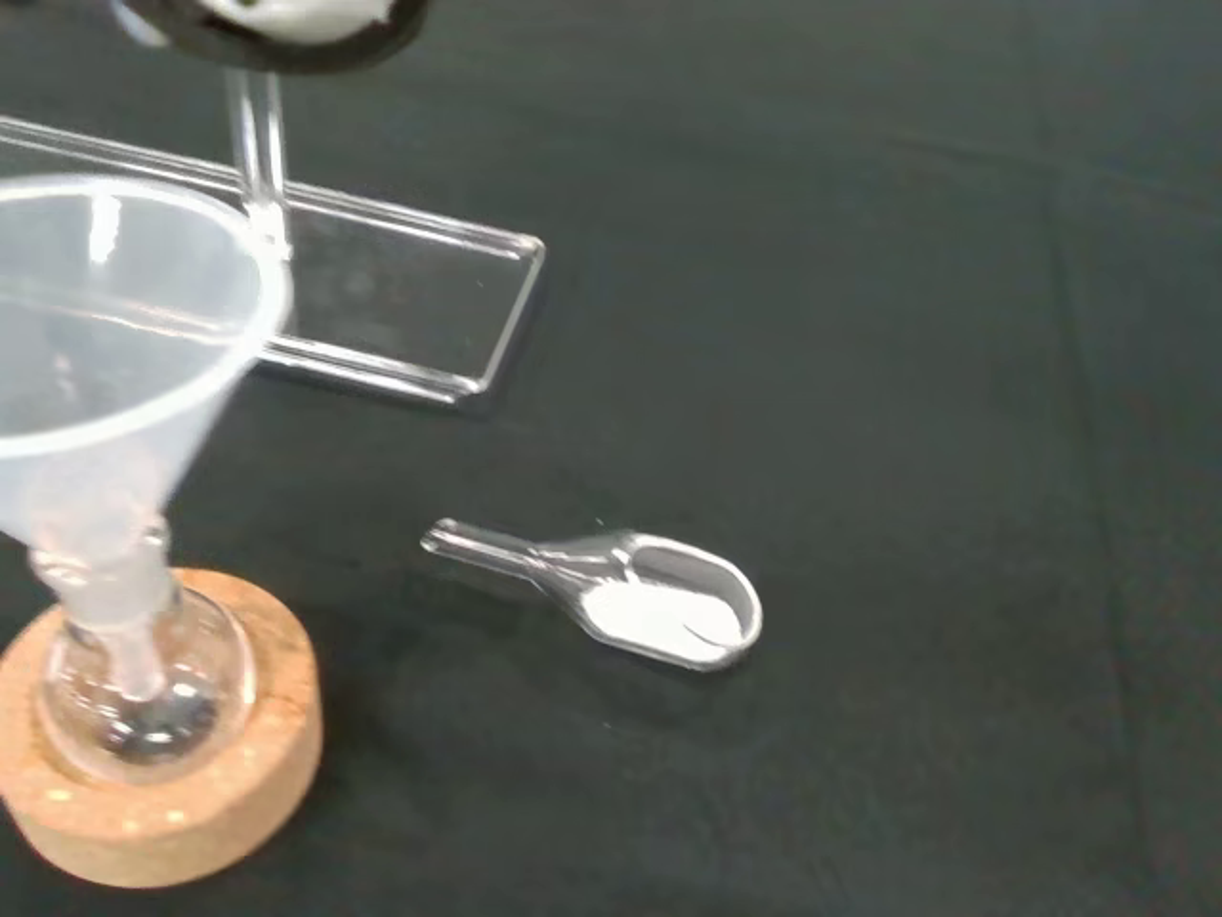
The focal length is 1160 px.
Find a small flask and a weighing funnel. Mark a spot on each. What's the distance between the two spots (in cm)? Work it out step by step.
Small flask: pixel (136, 681), depth ≈ 26.1 cm
Weighing funnel: pixel (642, 597), depth ≈ 34.9 cm
Gap in the image plane ≈ 11.5 cm
Depth gap = 34.9 - 26.1 = 8.8 cm
Total distance = √(gap in the image plane² + depth gap²) = √(11.5² + 8.8²) = 14.5 cm
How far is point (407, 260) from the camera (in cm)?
45.6
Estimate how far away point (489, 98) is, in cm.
54.5
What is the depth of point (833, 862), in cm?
31.5
